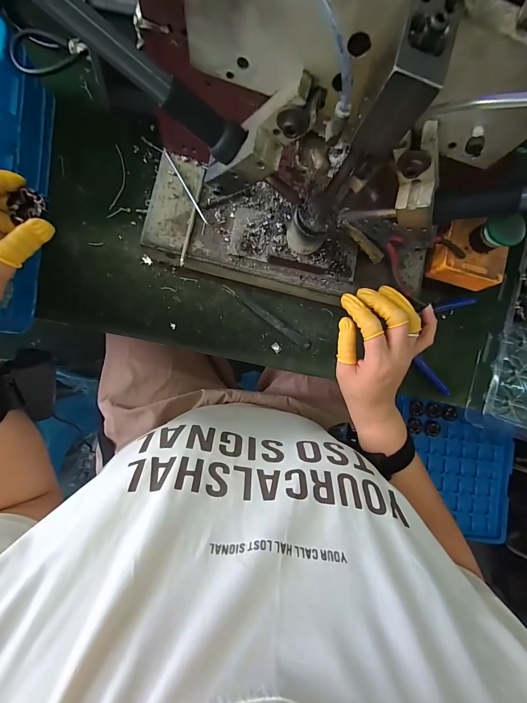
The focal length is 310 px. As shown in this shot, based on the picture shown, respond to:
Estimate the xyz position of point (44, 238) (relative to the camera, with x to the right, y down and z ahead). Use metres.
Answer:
(-0.174, -0.090, 0.244)

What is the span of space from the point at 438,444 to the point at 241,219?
638 mm

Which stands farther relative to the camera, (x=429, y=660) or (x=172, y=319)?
(x=172, y=319)

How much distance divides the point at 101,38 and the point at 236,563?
0.950 feet

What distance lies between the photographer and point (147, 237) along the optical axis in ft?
0.990

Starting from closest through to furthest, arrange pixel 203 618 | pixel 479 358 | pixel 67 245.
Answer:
1. pixel 203 618
2. pixel 67 245
3. pixel 479 358

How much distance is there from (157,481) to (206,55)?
0.267 metres

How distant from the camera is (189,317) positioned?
0.351 meters

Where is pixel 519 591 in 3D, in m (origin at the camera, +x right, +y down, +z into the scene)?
(0.590, 0.553, 0.707)

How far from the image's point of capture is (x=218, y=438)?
281 millimetres

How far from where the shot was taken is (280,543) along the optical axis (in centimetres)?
20.7

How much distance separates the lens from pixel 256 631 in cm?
16.7

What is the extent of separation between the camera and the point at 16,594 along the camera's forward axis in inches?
6.75

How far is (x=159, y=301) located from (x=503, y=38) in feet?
1.046

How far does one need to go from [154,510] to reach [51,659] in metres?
0.081

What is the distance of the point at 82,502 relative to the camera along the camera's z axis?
0.221 meters

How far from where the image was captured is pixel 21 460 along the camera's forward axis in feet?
0.996

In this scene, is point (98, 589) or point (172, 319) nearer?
point (98, 589)

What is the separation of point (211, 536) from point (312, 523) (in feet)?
0.237

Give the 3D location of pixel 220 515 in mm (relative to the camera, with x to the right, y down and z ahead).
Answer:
(-31, 119, 223)

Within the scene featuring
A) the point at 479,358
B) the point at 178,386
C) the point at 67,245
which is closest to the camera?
the point at 67,245

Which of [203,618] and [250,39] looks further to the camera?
[203,618]

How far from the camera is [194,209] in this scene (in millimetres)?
308
